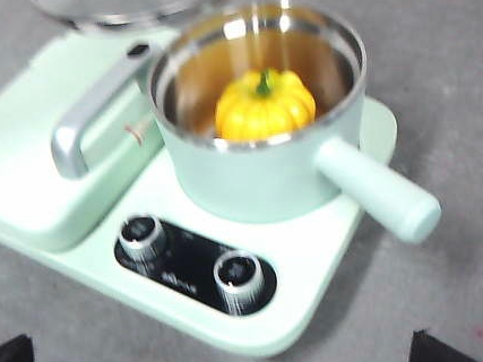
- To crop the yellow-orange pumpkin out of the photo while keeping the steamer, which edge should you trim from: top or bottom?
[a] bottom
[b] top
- [b]
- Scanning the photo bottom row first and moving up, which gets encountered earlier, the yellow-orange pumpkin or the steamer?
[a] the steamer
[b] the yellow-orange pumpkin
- [a]
